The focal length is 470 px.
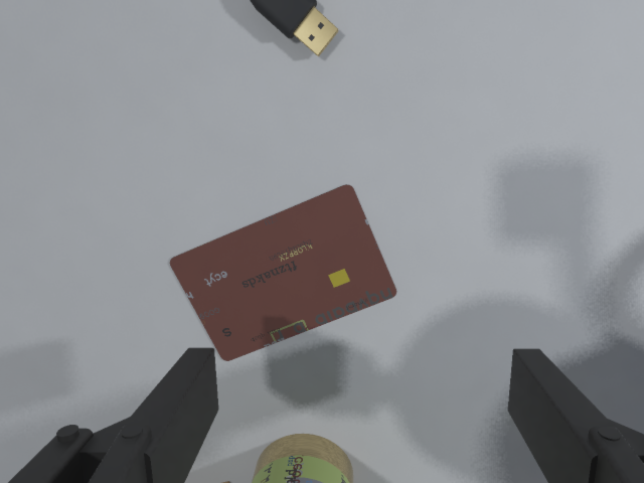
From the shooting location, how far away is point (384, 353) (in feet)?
0.70

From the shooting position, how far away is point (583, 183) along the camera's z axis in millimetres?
188

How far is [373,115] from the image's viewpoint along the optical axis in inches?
7.32

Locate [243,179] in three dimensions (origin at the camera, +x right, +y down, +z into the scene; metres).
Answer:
(-0.032, -0.025, 0.196)

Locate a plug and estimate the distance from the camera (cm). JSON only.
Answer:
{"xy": [299, 21], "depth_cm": 16.9}

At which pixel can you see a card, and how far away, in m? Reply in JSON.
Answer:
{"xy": [285, 274], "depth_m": 0.205}

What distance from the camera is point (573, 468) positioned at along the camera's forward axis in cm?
11.2

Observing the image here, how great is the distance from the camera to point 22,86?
0.19m

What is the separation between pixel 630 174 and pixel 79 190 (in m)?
0.23

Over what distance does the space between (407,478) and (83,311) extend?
17.3 centimetres

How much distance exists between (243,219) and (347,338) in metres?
0.07

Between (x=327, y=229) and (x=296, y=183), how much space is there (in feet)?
0.08

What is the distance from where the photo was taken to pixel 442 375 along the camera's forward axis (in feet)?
0.71

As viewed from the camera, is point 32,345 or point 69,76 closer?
point 69,76

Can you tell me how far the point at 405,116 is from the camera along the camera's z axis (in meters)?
0.18

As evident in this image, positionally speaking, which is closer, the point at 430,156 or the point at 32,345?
the point at 430,156

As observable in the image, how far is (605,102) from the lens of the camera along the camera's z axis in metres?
0.18

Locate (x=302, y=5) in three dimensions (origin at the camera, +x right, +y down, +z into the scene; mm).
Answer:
(-7, -83, 167)
